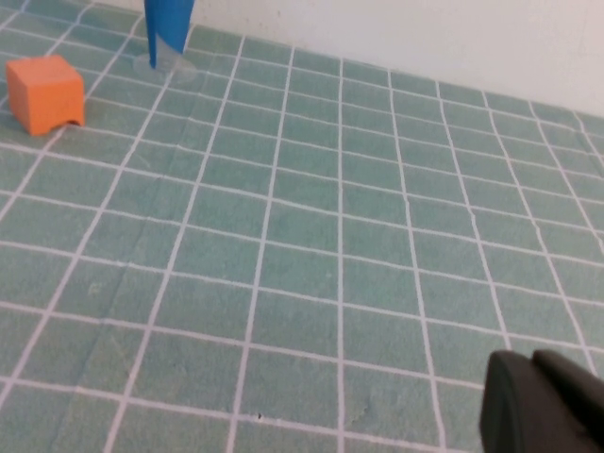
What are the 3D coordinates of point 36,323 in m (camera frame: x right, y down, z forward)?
(-0.125, 0.043, 0.277)

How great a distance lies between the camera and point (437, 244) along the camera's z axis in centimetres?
38.7

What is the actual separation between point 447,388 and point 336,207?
0.145 m

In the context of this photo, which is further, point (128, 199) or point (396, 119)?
point (396, 119)

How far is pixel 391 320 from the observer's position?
1.078 ft

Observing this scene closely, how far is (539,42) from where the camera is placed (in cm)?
54.5

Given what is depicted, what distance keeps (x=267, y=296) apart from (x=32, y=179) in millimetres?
162

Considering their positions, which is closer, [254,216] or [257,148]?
[254,216]

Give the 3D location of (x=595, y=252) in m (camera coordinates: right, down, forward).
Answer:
(0.220, 0.014, 0.419)

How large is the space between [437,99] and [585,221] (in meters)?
0.178

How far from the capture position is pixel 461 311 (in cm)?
34.6

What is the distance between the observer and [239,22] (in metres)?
0.548

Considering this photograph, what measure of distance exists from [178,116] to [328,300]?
196 mm

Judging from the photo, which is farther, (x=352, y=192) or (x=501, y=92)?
(x=501, y=92)

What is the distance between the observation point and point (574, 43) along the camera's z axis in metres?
0.544

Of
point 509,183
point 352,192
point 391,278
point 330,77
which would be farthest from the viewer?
point 330,77

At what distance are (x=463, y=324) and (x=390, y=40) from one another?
1.051 feet

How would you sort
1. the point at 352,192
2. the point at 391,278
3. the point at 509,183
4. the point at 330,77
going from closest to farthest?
the point at 391,278 < the point at 352,192 < the point at 509,183 < the point at 330,77

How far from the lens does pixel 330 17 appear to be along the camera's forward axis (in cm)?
54.0

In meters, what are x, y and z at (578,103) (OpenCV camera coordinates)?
(0.288, -0.132, 0.584)

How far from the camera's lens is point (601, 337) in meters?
0.356

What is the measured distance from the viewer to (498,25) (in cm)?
53.6
